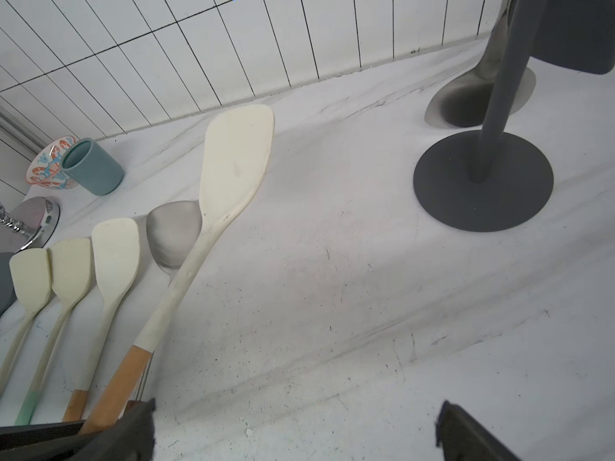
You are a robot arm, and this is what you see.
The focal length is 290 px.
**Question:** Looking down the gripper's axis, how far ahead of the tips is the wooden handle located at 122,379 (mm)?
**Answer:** 86

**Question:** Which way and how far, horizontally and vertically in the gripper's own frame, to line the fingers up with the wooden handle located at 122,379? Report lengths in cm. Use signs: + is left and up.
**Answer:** [12.9, -8.1]

